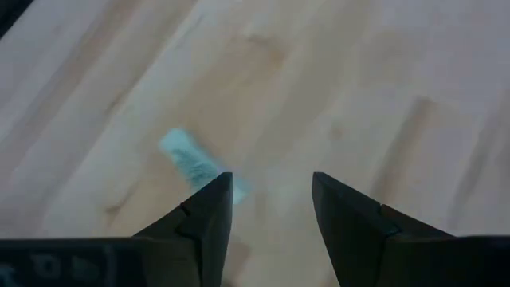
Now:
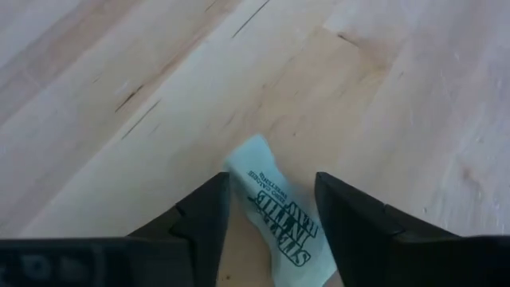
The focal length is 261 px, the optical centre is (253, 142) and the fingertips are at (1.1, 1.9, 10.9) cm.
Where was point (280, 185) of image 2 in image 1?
[197, 153]
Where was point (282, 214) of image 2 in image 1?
[196, 170]
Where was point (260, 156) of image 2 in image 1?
[180, 141]
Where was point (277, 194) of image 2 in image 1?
[193, 160]
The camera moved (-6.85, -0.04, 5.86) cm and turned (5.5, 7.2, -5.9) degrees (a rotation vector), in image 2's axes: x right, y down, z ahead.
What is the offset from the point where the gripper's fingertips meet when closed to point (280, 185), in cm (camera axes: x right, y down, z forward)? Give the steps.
In image 1: (197, 153)
Lens distortion: small
Corrected for the turn = (197, 153) rotated by (-5.5, -7.2, 5.9) degrees = (159, 171)
Shift in x = 159 - 280 = -121 px
Pixels from centre = 159 - 253 = -94 px
Depth = (focal length * move right - pixels from centre * move ahead) / shift = (261 * (-6.85) - (-94) * 5.86) / (-121) = (-1787.85 - (-550.84)) / (-121) = -1237.01 / (-121) = 10.2 cm
Right of the camera = (x - centre x) * depth / focal length = (280 - 253) * 10.2 / 261 = 1.1 cm
Down from the camera = (y - centre y) * depth / focal length = (185 - 142) * 10.2 / 261 = 1.7 cm
From the fingertips = (right, down, depth) - fingertips = (1.1, 1.7, 10.2) - (1.1, 1.9, 10.9) = (0.0, -0.2, -0.7) cm
Between the fingers? yes
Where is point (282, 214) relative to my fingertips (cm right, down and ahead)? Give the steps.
In image 1: (196, 170)
Lens distortion: small
Corrected for the turn = (196, 170) rotated by (-5.5, -7.2, 5.9) degrees = (155, 189)
Shift in x = 155 - 282 = -127 px
Pixels from centre = 155 - 253 = -98 px
Depth = (focal length * move right - pixels from centre * move ahead) / shift = (261 * (-6.85) - (-98) * 5.86) / (-127) = (-1787.85 - (-574.28)) / (-127) = -1213.57 / (-127) = 9.6 cm
Right of the camera = (x - centre x) * depth / focal length = (282 - 253) * 9.6 / 261 = 1.1 cm
Down from the camera = (y - centre y) * depth / focal length = (214 - 142) * 9.6 / 261 = 2.6 cm
From the fingertips = (right, down, depth) - fingertips = (1.1, 2.6, 9.6) - (1.1, 1.9, 10.9) = (0.0, 0.7, -1.3) cm
Between the fingers? yes
